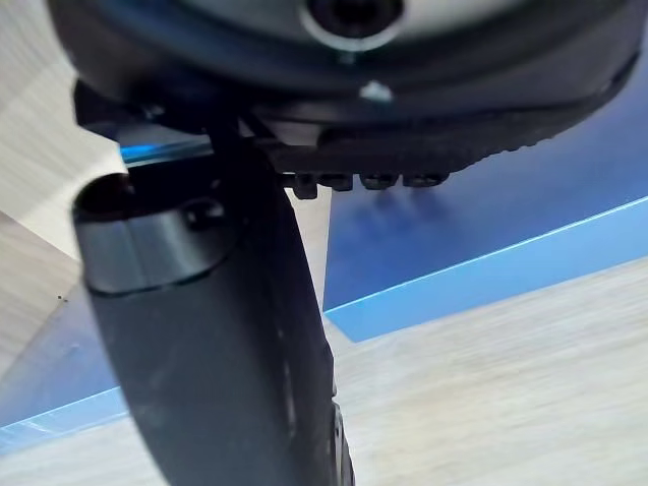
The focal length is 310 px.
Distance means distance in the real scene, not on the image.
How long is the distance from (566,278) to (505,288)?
0.024 metres

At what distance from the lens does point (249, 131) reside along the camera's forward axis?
0.188 ft

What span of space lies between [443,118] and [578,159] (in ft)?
0.361

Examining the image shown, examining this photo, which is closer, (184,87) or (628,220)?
(184,87)

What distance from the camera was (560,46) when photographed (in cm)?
4.2

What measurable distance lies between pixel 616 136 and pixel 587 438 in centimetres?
12.4

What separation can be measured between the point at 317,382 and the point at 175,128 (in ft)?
0.192

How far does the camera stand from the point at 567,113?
0.052m

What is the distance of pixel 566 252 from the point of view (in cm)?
11.5

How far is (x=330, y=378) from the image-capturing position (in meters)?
0.080

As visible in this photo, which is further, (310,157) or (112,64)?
(310,157)

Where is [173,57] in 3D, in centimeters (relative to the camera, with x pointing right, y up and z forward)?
(-2.1, 2.6, 4.4)

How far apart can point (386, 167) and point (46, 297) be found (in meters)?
0.543

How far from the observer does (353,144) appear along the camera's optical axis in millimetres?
61

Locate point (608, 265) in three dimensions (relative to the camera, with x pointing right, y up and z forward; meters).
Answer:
(0.113, -0.009, 0.119)

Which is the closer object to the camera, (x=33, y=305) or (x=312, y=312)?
(x=312, y=312)

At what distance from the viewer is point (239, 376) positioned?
0.162 ft

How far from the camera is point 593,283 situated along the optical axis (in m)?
0.126

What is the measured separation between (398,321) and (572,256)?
0.235 feet

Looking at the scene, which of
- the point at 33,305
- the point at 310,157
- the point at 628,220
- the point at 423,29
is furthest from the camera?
the point at 33,305

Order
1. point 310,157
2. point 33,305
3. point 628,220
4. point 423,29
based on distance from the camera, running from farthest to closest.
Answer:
1. point 33,305
2. point 628,220
3. point 310,157
4. point 423,29

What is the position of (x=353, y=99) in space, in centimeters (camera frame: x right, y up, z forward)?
(0.5, 2.3, 4.9)

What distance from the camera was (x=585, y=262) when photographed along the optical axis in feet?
0.389
